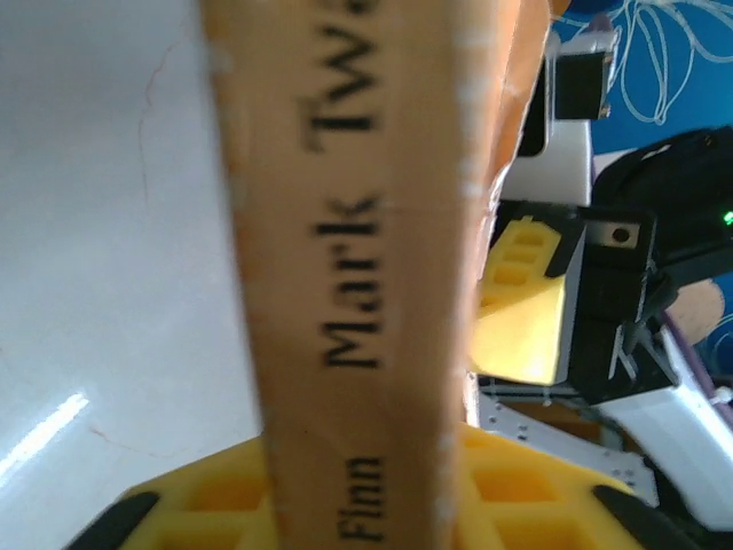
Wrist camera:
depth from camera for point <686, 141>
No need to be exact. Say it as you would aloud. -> Twenty-two centimetres
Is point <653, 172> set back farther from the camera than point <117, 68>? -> No
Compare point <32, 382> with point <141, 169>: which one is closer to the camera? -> Point <32, 382>
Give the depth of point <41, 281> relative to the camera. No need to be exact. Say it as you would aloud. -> Twenty-four centimetres
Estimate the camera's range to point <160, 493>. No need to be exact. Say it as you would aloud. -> Six centimetres
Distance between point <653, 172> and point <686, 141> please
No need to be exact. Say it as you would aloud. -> Two centimetres
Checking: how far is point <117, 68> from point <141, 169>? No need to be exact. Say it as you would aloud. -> Seven centimetres
